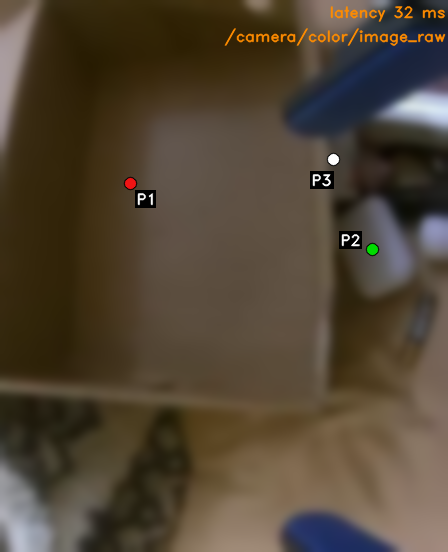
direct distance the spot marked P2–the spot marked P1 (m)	0.185
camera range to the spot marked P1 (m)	0.333
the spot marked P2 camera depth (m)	0.253
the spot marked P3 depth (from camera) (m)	0.259
